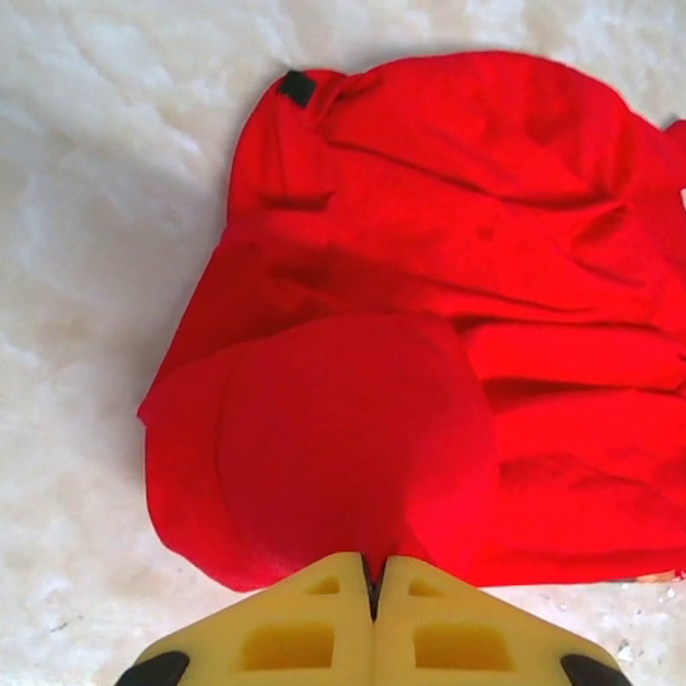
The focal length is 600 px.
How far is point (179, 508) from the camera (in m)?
0.230
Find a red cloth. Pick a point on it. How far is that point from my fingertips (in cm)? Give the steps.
Where the fingertips would meet: pixel (374, 589), depth ~ 9.4 cm
Red cloth: pixel (451, 243), depth ~ 33.2 cm
Ahead = object depth - fingertip depth = 33.2 - 9.4 = 23.8 cm
Right of the fingertips ~ 4.5 cm
Down from the fingertips ~ -10.5 cm
Straight-line distance = sqrt(ahead**2 + right**2 + down**2) = sqrt(23.8**2 + 4.5**2 + (-10.5)**2) = 26.4 cm
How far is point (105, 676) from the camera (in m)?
0.245
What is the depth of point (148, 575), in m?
0.257
